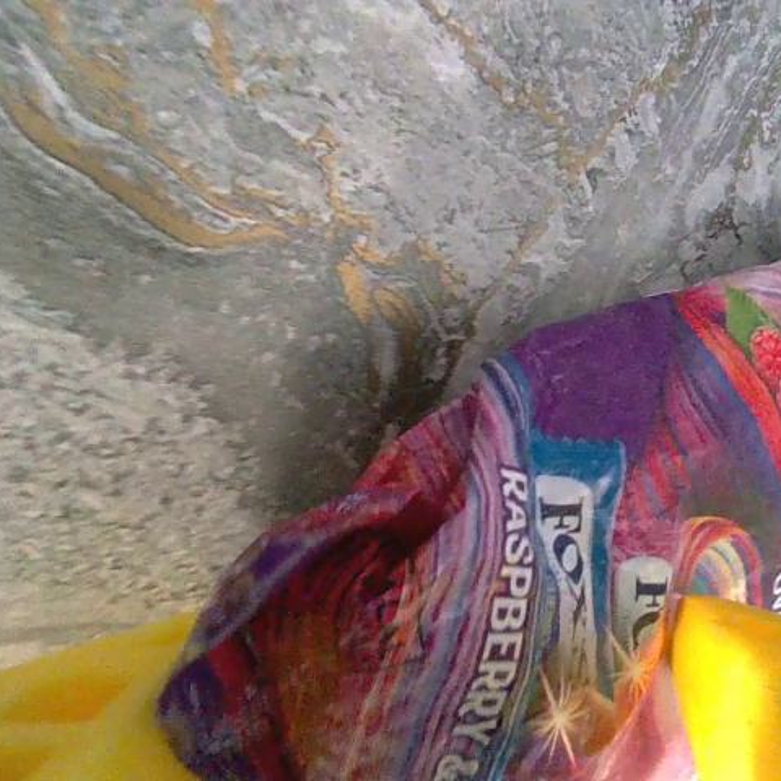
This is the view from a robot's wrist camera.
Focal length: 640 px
[request] Operator question: how far should I jog the arm left/right and up/down to center on the crumpled purple packet at column 620, row 537?
[reply] 2.0 cm right, 2.0 cm up
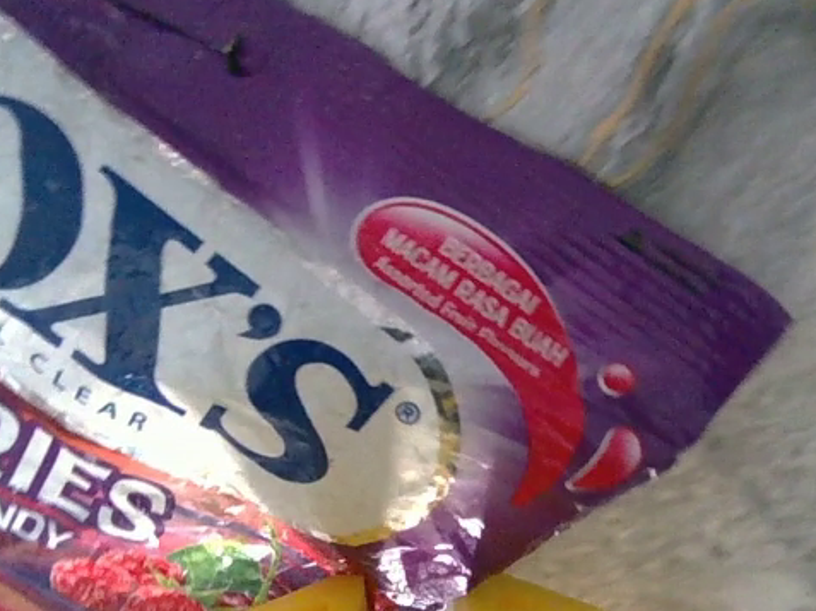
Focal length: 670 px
[request] Operator question: how far should I jog the arm left/right and up/down to center on the purple-pink packet at column 202, row 300?
[reply] 2.6 cm left, 4.3 cm up
